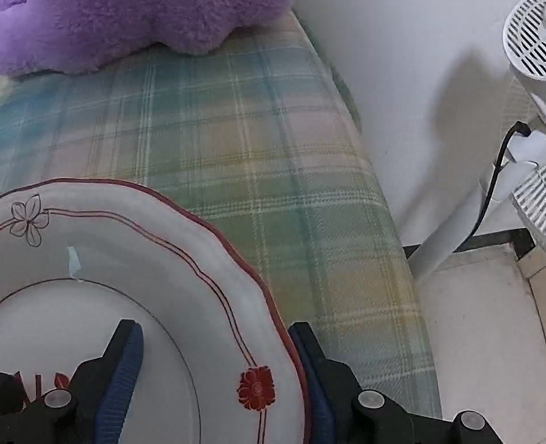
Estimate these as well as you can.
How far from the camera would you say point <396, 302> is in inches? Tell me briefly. Roughly 5 inches from the viewpoint.
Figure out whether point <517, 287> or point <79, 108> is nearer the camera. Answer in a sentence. The closer one is point <79, 108>.
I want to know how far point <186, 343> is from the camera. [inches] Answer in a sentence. I'd say 4 inches.
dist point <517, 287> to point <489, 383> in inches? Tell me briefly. Around 12 inches.
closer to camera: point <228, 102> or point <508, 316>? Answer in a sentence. The nearer one is point <228, 102>.
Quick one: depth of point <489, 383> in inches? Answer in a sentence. I'd estimate 31 inches.
